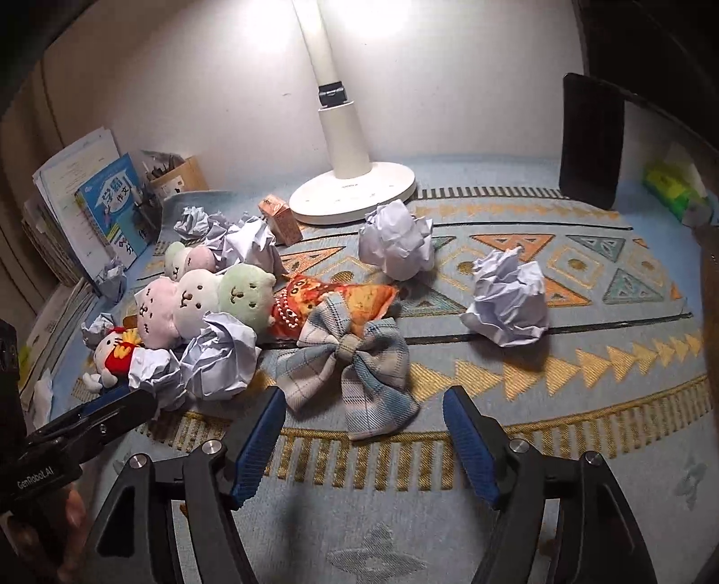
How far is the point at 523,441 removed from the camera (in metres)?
0.07

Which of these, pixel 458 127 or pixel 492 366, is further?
pixel 458 127

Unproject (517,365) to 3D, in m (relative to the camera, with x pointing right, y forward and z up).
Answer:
(0.087, 0.136, -0.027)

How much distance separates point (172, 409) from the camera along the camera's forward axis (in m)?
0.16

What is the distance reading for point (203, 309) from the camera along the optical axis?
0.514 ft

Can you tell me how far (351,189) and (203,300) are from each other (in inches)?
8.24

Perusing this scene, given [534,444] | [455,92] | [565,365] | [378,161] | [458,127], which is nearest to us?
[534,444]

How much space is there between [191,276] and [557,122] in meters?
0.49

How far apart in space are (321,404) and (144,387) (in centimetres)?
11.4

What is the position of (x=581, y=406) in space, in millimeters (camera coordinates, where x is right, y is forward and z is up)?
(118, 108, -48)

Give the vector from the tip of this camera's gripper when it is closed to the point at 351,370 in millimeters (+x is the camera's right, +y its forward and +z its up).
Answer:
(-7, 10, 10)

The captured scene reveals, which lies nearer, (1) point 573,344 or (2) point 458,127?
(1) point 573,344

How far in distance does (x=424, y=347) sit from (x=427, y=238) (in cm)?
7.7

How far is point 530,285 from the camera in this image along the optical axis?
11.9 cm

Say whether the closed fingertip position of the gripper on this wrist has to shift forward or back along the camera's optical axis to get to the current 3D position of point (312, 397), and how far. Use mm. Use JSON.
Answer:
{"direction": "forward", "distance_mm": 22}

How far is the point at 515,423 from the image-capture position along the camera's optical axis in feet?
0.38

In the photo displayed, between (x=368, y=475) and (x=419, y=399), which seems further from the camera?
(x=419, y=399)

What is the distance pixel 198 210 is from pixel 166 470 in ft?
1.28

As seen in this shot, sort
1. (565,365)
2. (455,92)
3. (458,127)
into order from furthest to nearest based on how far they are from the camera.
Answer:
1. (458,127)
2. (455,92)
3. (565,365)

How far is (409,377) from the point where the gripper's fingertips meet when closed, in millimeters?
31

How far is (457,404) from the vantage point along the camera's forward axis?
9.8 centimetres

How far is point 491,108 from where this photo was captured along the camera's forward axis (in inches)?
10.60

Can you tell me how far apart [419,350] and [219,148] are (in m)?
0.45

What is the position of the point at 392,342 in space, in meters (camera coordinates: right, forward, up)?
(0.015, 0.139, -0.012)

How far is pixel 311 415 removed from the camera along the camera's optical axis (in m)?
0.14

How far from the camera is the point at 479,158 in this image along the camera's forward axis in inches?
12.91

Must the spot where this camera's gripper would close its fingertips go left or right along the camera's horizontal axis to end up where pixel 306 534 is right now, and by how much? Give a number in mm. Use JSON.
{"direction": "left", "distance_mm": 28}
